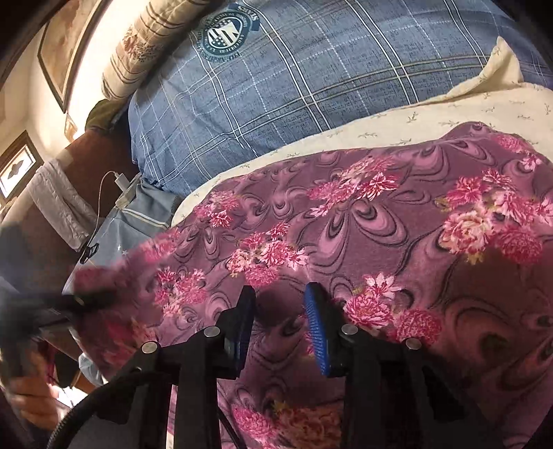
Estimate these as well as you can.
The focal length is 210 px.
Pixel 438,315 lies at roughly 67 millimeters from the camera.
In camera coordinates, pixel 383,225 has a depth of 107 millimeters.
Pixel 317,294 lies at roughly 101 millimeters from the camera.
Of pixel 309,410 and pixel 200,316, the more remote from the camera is pixel 200,316.
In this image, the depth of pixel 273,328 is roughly 107 millimeters.
